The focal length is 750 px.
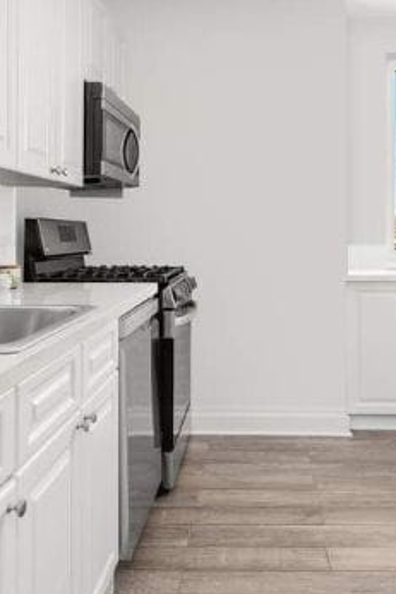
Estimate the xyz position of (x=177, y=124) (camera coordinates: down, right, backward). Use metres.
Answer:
(-0.99, -0.12, -4.21)

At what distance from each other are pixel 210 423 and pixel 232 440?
0.19m

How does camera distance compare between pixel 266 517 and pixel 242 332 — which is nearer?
pixel 266 517

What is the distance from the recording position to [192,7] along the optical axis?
4.16m

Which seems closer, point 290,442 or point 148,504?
point 148,504

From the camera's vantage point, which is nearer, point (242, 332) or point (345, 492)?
point (345, 492)

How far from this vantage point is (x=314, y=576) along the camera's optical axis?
2499 mm

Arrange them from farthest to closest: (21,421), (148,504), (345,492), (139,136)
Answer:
(139,136) → (345,492) → (148,504) → (21,421)

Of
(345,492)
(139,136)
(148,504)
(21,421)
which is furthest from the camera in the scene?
(139,136)

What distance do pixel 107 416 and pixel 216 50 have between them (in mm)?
2666

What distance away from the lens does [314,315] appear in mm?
4223

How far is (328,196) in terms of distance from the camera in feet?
13.6

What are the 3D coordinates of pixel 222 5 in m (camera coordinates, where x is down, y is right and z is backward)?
(-1.67, 0.14, -4.14)

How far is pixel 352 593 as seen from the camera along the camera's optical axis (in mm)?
2376

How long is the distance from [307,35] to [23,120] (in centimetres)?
234

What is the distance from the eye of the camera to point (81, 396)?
6.14ft

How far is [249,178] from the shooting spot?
13.8 ft

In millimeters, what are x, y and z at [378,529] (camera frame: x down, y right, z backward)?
(873, 683, -2871)

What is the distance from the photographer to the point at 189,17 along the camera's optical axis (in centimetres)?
417

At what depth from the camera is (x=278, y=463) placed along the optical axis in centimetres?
375

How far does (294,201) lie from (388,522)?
190 centimetres

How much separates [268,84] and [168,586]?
108 inches

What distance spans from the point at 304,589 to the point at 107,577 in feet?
2.05
